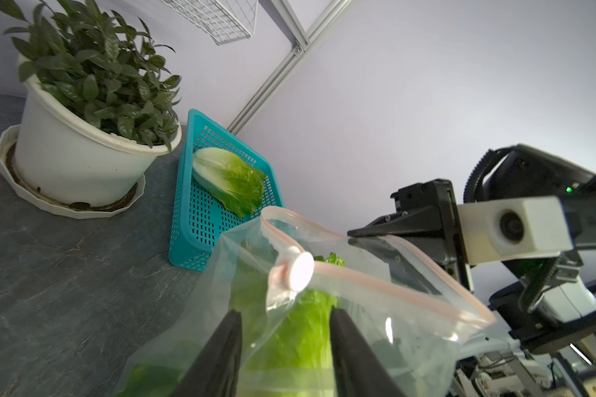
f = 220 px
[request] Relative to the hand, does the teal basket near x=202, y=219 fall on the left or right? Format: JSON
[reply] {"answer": "left"}
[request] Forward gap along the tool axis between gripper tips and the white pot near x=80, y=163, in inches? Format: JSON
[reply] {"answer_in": 7.2}
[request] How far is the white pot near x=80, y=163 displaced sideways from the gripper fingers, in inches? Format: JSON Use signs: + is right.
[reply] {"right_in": -9.1}
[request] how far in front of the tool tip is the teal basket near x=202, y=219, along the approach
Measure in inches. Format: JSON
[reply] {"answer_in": 13.4}
